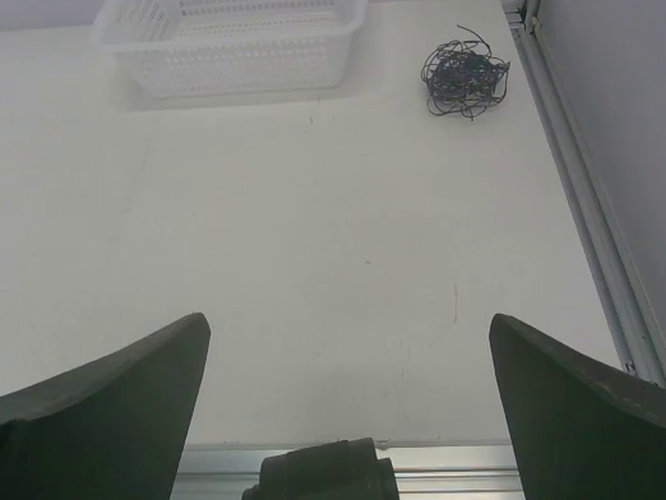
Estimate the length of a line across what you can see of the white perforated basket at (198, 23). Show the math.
Real size ≈ 35.1 cm
Opposite edges: (95, 24), (360, 24)
Size in pixels = 360 − 95 = 265 px
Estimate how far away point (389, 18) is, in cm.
82.9
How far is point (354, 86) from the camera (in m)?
0.724
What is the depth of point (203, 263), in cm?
54.8
